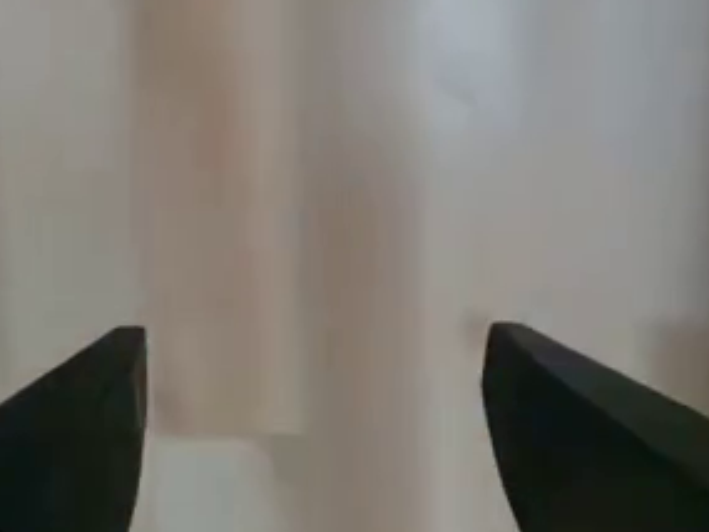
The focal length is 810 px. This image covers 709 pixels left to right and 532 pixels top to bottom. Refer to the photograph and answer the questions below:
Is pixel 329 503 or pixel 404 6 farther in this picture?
pixel 329 503

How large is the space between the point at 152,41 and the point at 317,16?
1.88 inches

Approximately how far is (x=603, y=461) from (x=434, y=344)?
17.2 cm

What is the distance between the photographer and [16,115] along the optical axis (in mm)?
223

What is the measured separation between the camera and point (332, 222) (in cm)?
24.1

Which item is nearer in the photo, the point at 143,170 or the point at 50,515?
the point at 50,515

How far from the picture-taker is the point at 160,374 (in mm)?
242

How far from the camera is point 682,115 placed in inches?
9.76

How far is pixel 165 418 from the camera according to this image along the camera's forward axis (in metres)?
0.245

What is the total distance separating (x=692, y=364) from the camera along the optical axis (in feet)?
0.862

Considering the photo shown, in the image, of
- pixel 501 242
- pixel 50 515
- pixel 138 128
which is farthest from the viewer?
pixel 501 242

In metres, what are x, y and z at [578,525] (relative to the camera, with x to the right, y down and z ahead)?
(0.022, 0.026, 0.085)

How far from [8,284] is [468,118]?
145 mm

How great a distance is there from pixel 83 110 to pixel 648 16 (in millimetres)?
166

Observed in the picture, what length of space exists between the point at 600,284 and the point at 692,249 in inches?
1.15

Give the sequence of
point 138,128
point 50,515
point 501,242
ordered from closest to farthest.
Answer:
point 50,515, point 138,128, point 501,242

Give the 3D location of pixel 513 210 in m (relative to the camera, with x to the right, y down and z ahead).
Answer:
(0.046, -0.017, 0.247)

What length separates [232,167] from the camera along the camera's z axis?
23.4 centimetres

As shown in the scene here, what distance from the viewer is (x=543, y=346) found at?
0.100m

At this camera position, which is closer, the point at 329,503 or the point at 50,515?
the point at 50,515

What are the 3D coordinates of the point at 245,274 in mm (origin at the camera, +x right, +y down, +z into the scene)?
(-33, 2, 240)

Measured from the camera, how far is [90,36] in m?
0.221

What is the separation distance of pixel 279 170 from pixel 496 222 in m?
0.066
